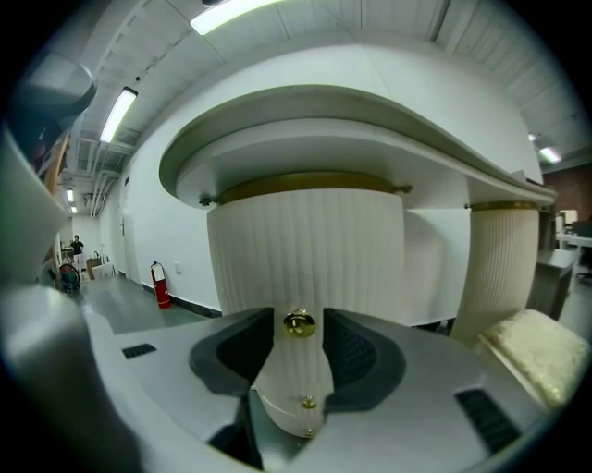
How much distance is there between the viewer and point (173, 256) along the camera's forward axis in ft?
3.209

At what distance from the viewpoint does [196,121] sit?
0.064m

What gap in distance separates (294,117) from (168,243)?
4.813ft

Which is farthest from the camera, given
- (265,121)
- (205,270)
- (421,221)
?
(205,270)

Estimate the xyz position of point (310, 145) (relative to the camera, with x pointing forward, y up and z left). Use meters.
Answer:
(0.089, 0.065, -0.010)

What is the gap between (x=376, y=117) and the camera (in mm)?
70

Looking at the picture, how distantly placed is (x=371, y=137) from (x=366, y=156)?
0.077 feet

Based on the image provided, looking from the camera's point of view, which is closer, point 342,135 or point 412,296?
point 342,135

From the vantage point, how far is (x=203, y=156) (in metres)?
0.095

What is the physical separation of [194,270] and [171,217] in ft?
1.700

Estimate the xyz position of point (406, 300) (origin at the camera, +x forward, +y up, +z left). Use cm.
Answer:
(57.3, -33.0, -56.4)

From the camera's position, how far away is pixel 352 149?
92 mm

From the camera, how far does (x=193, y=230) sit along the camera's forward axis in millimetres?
889

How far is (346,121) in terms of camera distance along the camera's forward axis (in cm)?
7.6

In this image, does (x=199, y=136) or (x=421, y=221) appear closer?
(x=199, y=136)

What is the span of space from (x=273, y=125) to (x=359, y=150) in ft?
0.218

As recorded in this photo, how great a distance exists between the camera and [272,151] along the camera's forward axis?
9.3cm

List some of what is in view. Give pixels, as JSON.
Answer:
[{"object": "gold knob", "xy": [298, 324]}, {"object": "fluted white pedestal", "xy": [305, 250]}]
